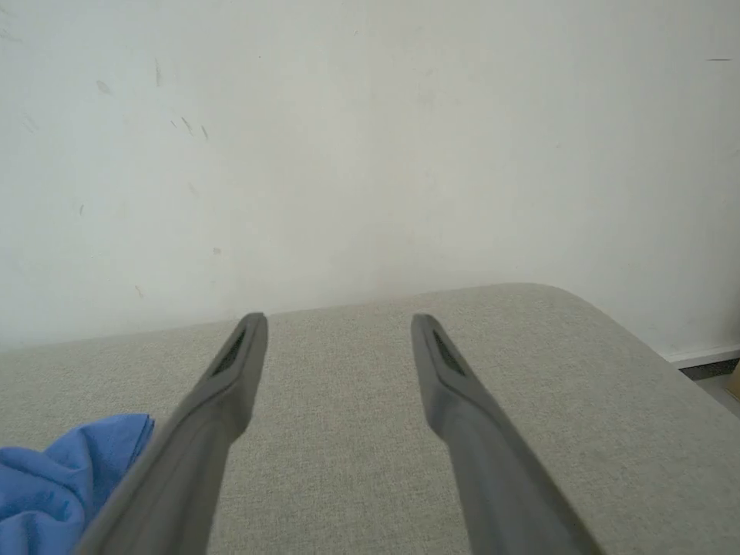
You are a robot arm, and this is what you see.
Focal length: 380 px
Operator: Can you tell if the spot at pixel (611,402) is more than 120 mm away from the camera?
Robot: Yes
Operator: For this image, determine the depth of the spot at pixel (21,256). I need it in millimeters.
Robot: Estimated at 463 mm.
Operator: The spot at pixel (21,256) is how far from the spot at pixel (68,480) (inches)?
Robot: Approximately 16.0 in.
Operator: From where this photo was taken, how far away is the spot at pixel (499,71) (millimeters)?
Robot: I'd say 434 mm.
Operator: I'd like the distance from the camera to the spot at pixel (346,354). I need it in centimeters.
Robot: I'd estimate 35.0 cm.
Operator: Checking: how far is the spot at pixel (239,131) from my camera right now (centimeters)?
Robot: Estimated at 42.9 cm.
